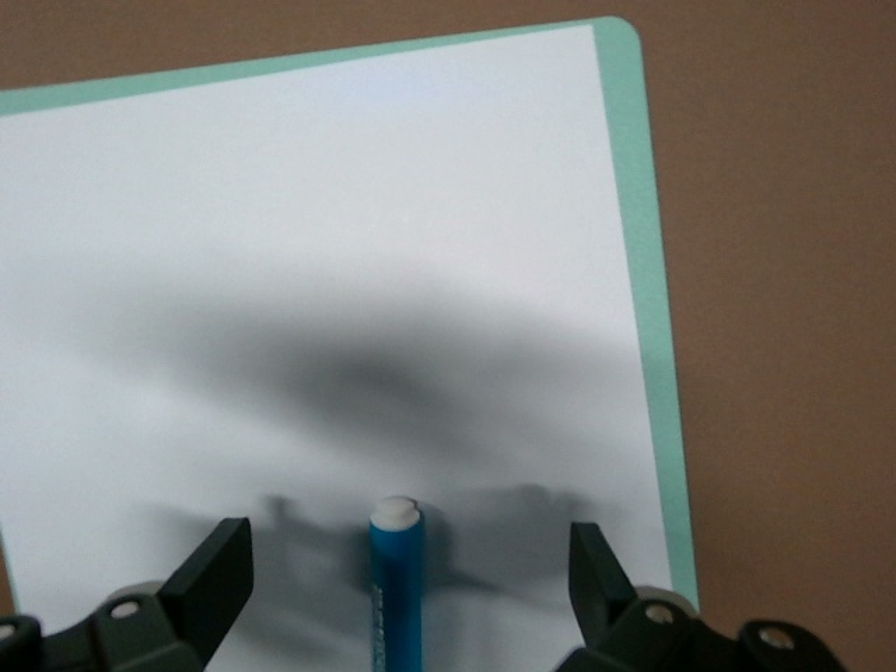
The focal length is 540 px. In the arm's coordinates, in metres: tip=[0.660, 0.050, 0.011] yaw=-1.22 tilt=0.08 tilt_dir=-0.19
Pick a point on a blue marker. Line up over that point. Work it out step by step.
Blue marker: pixel (396, 588)
Where the gripper would land: (416, 529)
Offset right in the image ≈ -0.007 m
Offset up in the image ≈ -0.018 m
Image right, in the arm's axes = (cos(yaw), sin(yaw)) = (cos(-1.22), sin(-1.22)) = (0.344, -0.939)
Image up, in the arm's axes = (-sin(yaw), cos(yaw)) = (0.939, 0.344)
Move = offset right × image right + offset up × image up = -0.007 × (0.344, -0.939) + (-0.018) × (0.939, 0.344) = (-0.019, 0.000) m
Goal = tip + move = (0.660, 0.050) + (-0.019, 0.000) = (0.641, 0.050) m
Length of the move = √((-0.019)² + 0.000²) = 0.019 m
Lined up before moving (within 0.02 m)? 0.019 < 0.02, so yes
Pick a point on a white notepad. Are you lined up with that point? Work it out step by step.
White notepad: pixel (349, 280)
Where the gripper would land: (416, 529)
Offset right in the image ≈ -0.020 m
Offset up in the image ≈ 0.077 m
Image right, in the arm's axes = (cos(yaw), sin(yaw)) = (cos(-1.22), sin(-1.22)) = (0.344, -0.939)
Image up, in the arm's axes = (-sin(yaw), cos(yaw)) = (0.939, 0.344)
Move = offset right × image right + offset up × image up = -0.020 × (0.344, -0.939) + 0.077 × (0.939, 0.344) = (0.065, 0.045) m
Goal = tip + move = (0.660, 0.050) + (0.065, 0.045) = (0.725, 0.095) m
Length of the move = √(0.065² + 0.045²) = 0.079 m
Lined up (within 0.02 m)? 0.079 ≥ 0.02, so no
